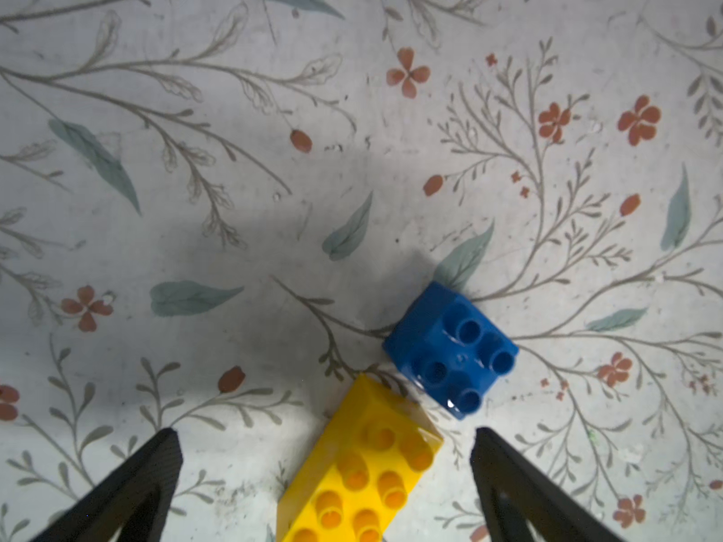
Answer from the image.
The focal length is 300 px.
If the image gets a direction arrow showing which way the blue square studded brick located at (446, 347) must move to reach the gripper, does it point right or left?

left

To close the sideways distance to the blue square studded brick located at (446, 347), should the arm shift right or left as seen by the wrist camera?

right

